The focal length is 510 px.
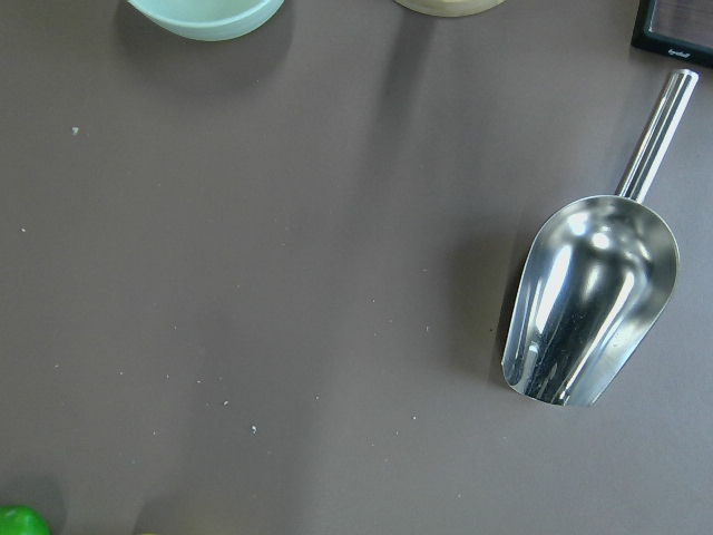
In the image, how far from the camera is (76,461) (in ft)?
1.175

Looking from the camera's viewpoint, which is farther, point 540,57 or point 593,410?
point 540,57

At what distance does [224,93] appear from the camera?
38.8 centimetres

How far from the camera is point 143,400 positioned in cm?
36.3

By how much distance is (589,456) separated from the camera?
36.4cm

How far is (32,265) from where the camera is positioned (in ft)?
1.221

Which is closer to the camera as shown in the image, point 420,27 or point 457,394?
point 457,394

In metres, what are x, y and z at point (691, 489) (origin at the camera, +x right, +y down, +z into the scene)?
(0.236, 0.159, 0.362)

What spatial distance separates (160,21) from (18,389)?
0.272 metres

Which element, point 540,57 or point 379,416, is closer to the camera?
point 379,416

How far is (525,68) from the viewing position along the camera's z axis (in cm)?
39.3

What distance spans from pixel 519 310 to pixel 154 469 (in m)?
0.275

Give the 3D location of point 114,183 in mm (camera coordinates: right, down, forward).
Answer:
(-179, -61, 379)

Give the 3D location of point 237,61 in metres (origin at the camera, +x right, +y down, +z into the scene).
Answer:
(-0.091, -0.155, 0.391)

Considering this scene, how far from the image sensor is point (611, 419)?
36.7 centimetres

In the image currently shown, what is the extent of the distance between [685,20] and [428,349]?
315 mm

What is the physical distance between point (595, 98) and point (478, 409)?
0.819 ft

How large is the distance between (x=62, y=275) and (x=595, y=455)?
40.2 cm

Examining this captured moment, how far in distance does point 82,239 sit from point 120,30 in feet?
0.531

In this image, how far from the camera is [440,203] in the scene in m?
0.382

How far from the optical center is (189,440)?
361mm
